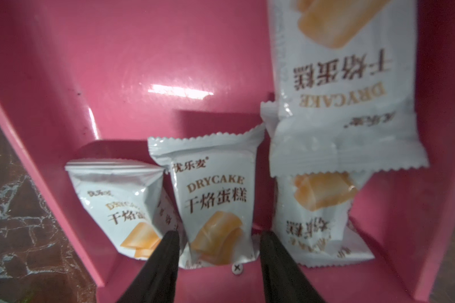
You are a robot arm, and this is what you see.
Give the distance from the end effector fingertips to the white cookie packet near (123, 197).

2.1 in.

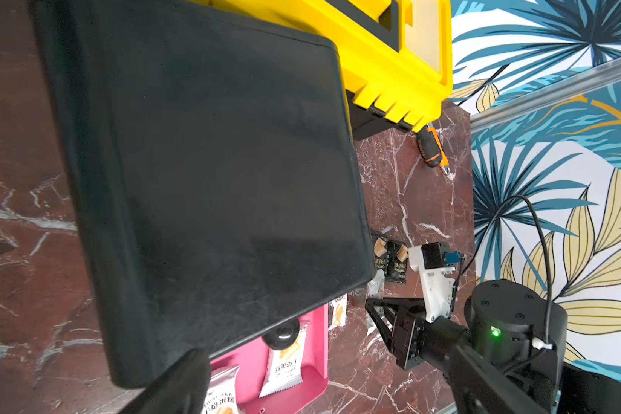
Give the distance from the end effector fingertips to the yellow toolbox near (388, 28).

11.9 in.

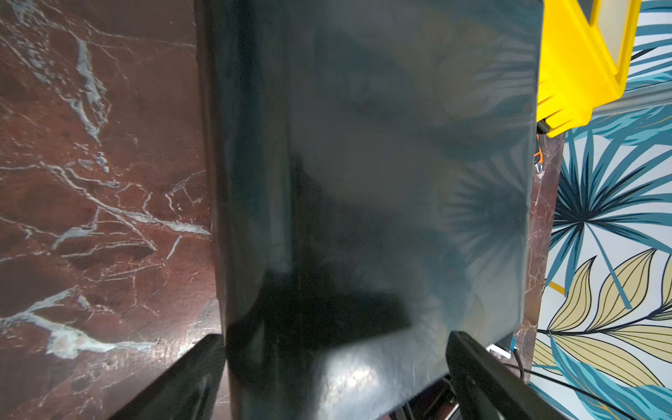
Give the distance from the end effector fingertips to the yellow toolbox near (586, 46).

10.9 in.

